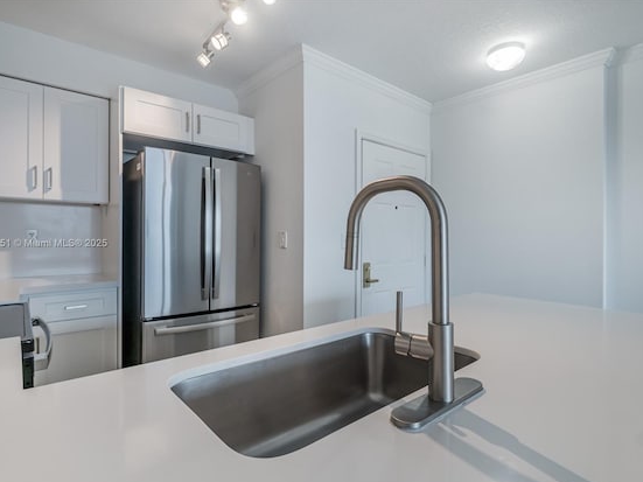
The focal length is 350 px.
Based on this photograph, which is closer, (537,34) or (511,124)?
(537,34)

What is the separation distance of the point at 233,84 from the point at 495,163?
2277mm

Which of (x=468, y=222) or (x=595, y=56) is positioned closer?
(x=595, y=56)

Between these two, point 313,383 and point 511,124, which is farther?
point 511,124

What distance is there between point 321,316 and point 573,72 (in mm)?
2498

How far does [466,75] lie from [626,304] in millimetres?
2002

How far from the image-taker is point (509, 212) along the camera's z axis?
2815mm

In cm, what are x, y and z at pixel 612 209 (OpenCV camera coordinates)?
(202, -22, 236)

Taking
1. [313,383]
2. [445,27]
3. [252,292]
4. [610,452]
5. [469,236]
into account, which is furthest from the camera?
[469,236]

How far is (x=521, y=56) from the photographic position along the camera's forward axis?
2.23 meters

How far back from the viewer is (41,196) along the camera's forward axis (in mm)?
2219

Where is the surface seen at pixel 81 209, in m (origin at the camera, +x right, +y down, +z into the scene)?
(-1.71, -0.22, 2.54)

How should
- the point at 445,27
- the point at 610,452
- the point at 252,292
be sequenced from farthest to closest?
the point at 252,292 → the point at 445,27 → the point at 610,452

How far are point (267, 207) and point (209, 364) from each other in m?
1.90

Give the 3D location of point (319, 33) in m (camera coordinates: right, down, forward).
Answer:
(-0.01, -1.28, 2.16)

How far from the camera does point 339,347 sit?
3.62 feet

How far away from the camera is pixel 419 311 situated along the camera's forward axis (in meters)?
1.49

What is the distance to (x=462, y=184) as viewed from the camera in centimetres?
314

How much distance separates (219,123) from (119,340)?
1604mm

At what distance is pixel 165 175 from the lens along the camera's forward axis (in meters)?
2.14

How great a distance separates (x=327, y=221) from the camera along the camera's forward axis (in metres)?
2.47

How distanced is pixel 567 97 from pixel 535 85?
27cm

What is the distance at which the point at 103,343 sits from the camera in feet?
7.06
